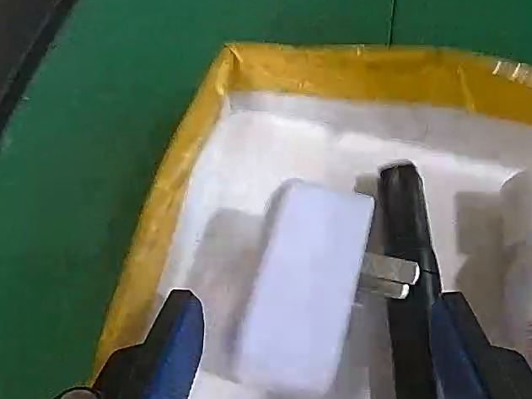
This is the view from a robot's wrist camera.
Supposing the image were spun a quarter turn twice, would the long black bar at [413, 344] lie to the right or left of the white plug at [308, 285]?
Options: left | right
left

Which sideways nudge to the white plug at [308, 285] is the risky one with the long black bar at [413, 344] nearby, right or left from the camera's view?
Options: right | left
right

